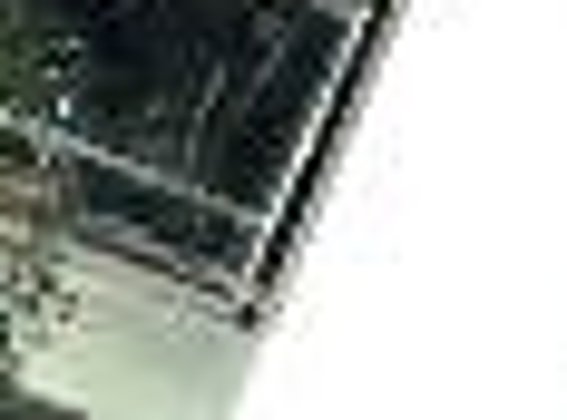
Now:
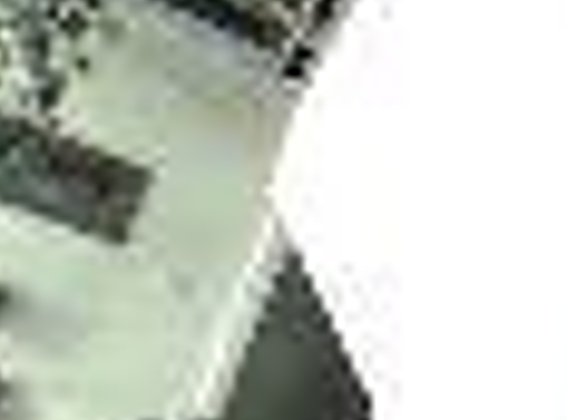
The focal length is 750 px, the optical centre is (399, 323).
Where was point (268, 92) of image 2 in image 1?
[225, 339]
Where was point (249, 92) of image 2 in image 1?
[205, 339]
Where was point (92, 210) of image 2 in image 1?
out of view
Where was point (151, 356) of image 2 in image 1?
out of view
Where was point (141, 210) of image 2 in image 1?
out of view
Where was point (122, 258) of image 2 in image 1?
out of view
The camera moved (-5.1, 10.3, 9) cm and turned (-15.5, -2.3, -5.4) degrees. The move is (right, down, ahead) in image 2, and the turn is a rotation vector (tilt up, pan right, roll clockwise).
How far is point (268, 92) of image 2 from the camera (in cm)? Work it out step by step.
Same point in image 1: (225, 339)
Lens distortion: too large to triangulate
Estimated depth ≈ 293.6 cm
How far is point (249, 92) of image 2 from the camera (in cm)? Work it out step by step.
Same point in image 1: (205, 339)
Lens distortion: too large to triangulate
Estimated depth ≈ 290.8 cm
